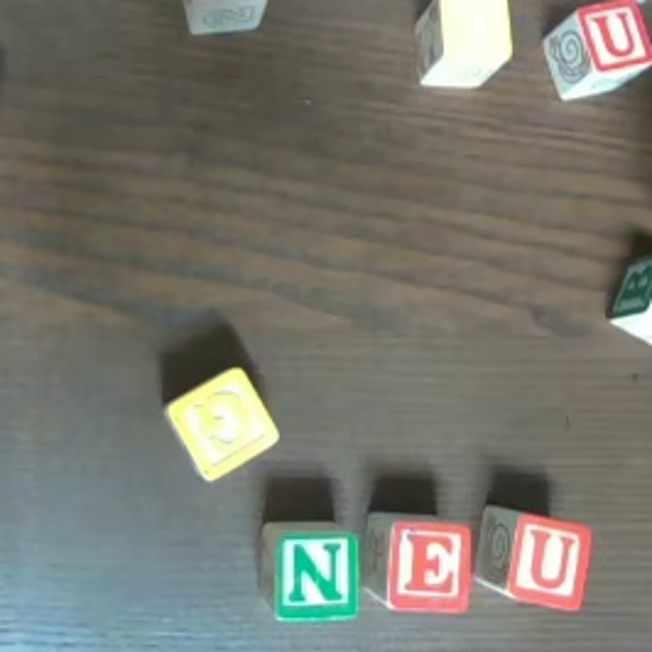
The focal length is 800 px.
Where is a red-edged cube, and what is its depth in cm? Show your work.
Pixel: (415, 569)
Edge pixels: (417, 518), (417, 611)
Size in pixels = 611 - 518 = 93 px
Actual size ≈ 3.2 cm
Distance from the camera = focal length × actual size / size in pixels = 800 × 3.2 / 93 = 27.5 cm
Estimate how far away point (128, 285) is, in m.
0.310
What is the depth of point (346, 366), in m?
0.321
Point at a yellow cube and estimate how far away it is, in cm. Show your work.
Pixel: (464, 25)
Edge pixels: (417, 37), (511, 37)
Size in pixels = 511 - 417 = 94 px
Actual size ≈ 3.8 cm
Distance from the camera = focal length × actual size / size in pixels = 800 × 3.8 / 94 = 32.3 cm
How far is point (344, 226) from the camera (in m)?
0.330
